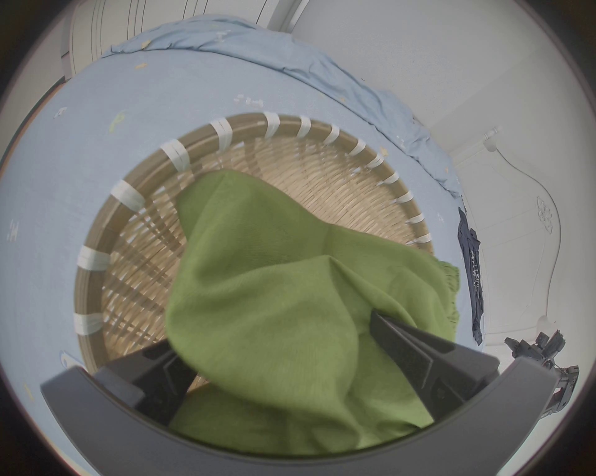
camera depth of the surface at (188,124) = 154 mm
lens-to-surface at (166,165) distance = 60 mm
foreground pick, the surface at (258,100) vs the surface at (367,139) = The surface at (258,100)
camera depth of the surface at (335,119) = 298 mm
